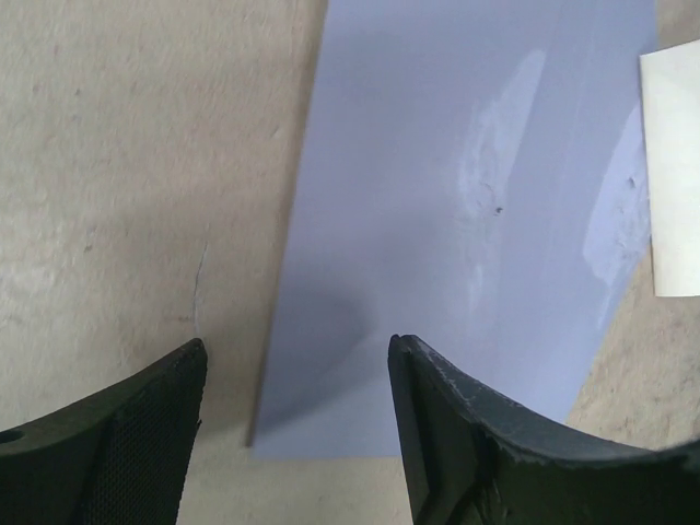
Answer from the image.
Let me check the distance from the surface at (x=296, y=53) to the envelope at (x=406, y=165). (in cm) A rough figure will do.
~5 cm.

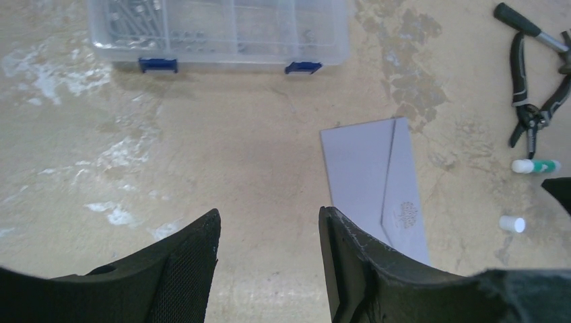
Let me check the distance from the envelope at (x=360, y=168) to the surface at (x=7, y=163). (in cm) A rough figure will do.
~30 cm.

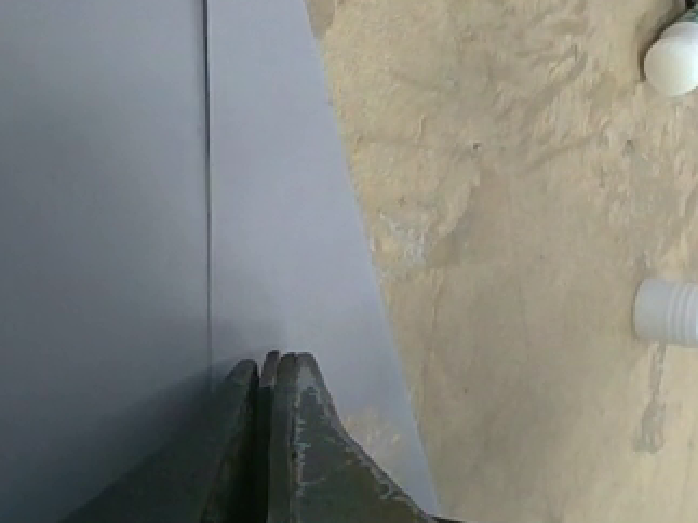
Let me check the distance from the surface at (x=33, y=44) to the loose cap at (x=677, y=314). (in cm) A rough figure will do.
~23 cm.

